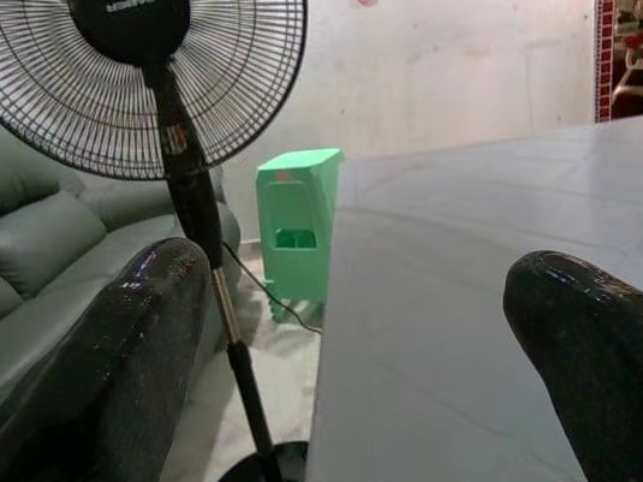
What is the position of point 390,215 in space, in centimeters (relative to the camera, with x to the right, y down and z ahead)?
(7.7, -2.8, 54.7)

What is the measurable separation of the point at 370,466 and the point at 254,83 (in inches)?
20.85

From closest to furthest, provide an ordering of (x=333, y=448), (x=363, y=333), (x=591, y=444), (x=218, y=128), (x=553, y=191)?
(x=591, y=444) < (x=333, y=448) < (x=363, y=333) < (x=553, y=191) < (x=218, y=128)

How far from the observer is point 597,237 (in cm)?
40.6

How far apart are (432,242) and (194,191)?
40.1cm

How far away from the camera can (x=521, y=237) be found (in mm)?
433

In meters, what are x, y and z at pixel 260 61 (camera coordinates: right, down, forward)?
(-0.079, -0.233, 0.630)

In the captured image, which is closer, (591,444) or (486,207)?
(591,444)

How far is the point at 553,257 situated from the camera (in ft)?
0.299

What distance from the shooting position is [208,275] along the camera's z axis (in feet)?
0.347

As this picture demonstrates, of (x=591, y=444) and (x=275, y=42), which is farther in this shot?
(x=275, y=42)

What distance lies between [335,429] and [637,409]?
20.2 centimetres

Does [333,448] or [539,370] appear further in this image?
[333,448]

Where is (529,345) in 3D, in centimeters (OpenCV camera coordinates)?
(4.1, 2.0, 9.6)

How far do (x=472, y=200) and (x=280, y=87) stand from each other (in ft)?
0.942

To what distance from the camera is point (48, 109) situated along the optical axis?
567mm

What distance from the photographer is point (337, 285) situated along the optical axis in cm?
40.7

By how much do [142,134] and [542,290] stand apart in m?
0.623

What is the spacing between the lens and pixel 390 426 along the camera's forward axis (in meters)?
0.249

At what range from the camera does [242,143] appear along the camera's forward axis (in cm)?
67.2

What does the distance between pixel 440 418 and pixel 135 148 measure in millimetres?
527

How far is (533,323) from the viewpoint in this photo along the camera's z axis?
0.092 meters

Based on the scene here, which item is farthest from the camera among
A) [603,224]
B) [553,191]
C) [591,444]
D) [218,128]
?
[218,128]
